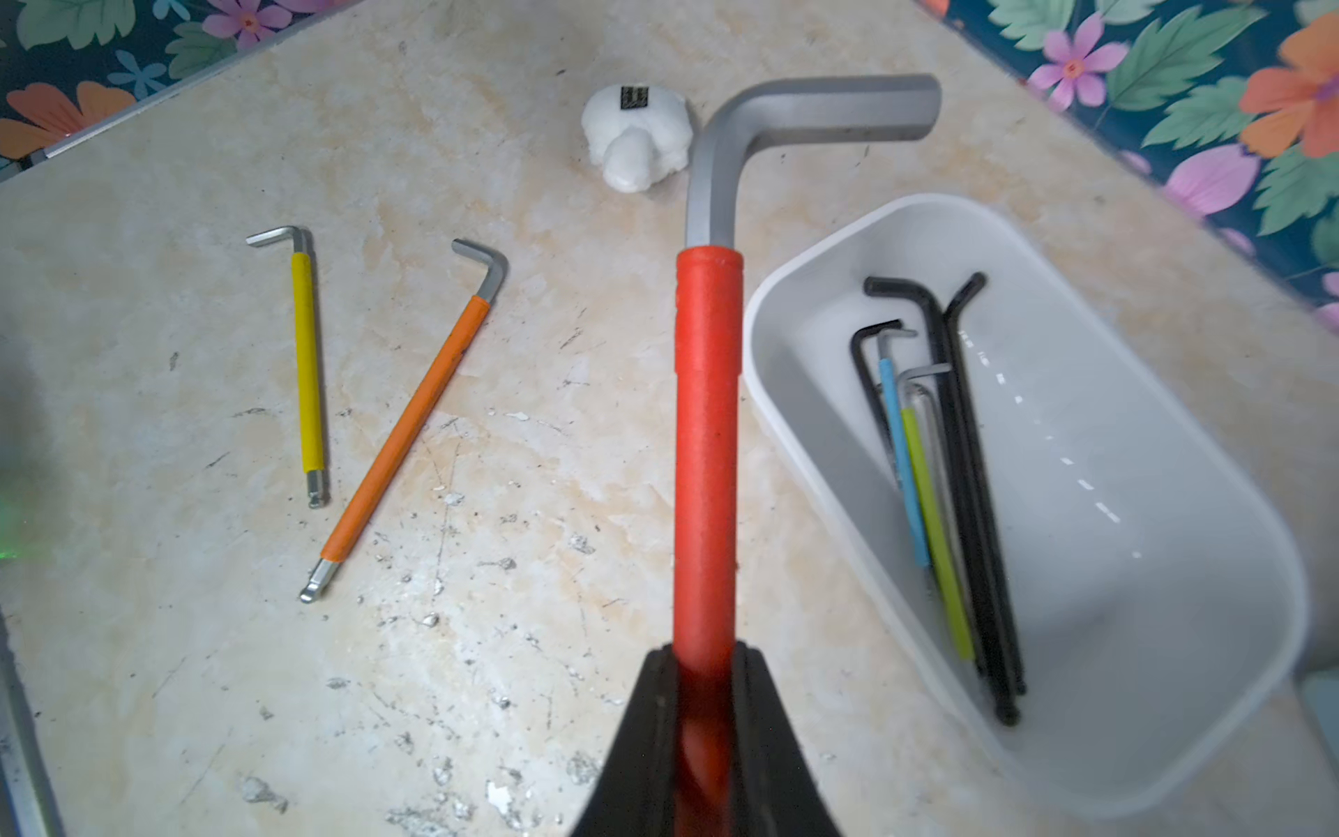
A grasp on the small white plush toy requires a jaw opening of about 6.6 cm.
The small white plush toy lies at roughly 29.0 cm from the camera.
The distance from the camera to the yellow-sleeved hex key is 29.4 cm.
